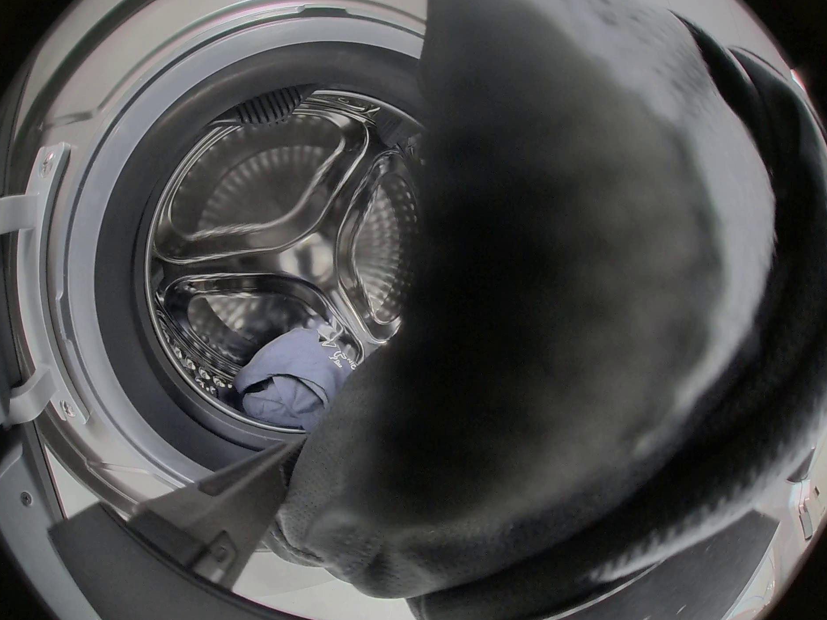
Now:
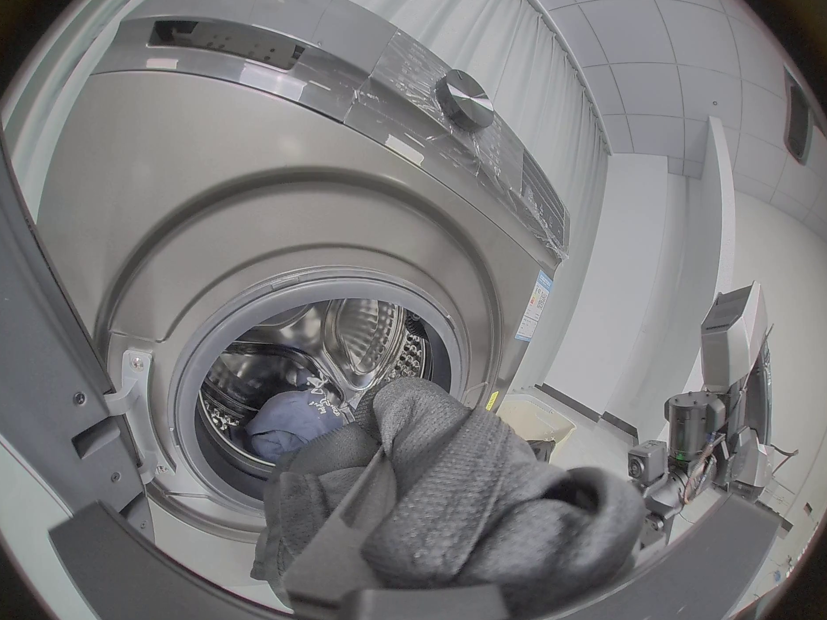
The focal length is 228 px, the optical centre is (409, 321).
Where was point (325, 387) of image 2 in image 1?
[340, 340]
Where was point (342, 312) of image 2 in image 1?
[359, 238]
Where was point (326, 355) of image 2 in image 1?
[341, 295]
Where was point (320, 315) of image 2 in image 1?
[331, 244]
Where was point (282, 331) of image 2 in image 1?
[284, 256]
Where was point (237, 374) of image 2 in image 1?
[229, 324]
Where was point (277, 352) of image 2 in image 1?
[279, 288]
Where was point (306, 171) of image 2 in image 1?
out of view
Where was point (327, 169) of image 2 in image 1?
out of view
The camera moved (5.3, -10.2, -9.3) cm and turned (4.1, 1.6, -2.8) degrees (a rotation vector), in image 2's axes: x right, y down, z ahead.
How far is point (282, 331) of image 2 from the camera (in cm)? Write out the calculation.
Same point in image 1: (284, 256)
Lens distortion: too large to triangulate
Depth ≈ 42.7 cm
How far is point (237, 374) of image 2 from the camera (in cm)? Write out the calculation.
Same point in image 1: (229, 324)
Lens distortion: too large to triangulate
Depth ≈ 41.5 cm
